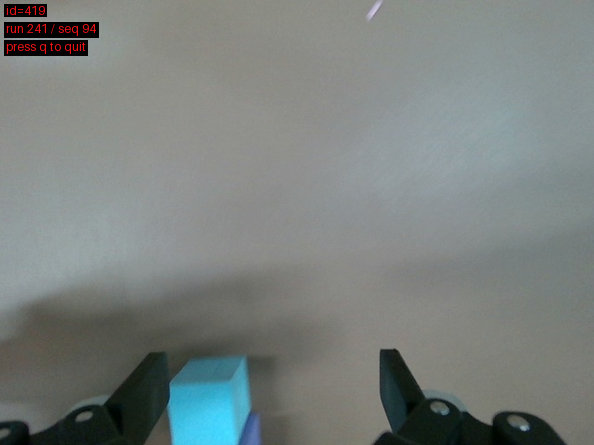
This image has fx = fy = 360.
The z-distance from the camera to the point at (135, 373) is one hundred twenty-eight millimetres.
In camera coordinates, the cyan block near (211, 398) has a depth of three hundred eight millimetres.
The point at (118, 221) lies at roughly three hundred seventy-seven millimetres from the camera.
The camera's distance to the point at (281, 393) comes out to three hundred seventy-three millimetres.
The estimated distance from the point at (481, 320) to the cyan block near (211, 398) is two hundred seventy-one millimetres.
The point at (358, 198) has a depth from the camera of three hundred sixty-five millimetres.
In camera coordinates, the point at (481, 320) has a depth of three hundred sixty-one millimetres.
